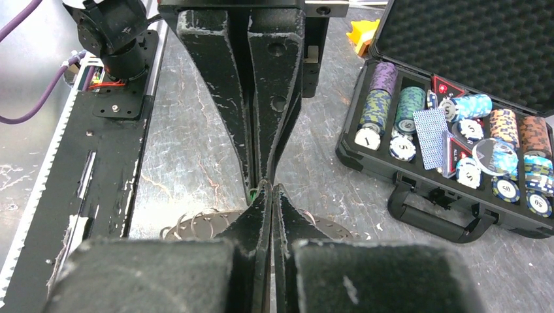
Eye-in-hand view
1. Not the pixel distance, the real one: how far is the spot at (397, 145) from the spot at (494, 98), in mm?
roughly 228 millimeters
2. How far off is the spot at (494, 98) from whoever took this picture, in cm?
I'd say 48.5 centimeters.
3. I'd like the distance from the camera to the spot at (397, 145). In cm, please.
Roughly 41.6 centimeters.
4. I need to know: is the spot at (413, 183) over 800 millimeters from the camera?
No.
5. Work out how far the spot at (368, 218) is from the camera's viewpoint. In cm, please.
Depth: 41.8 centimeters.
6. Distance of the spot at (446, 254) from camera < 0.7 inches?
No.
